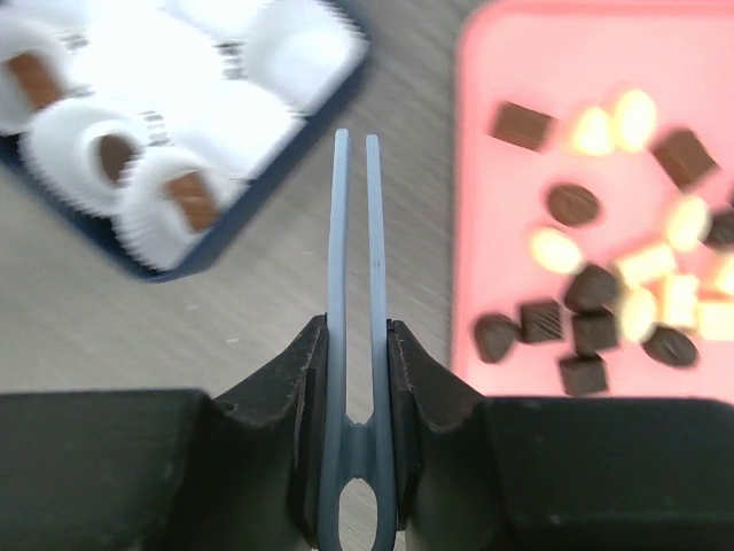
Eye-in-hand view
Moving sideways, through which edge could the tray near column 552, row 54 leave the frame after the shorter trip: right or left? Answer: right
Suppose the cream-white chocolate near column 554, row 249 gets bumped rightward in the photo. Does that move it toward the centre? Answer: no
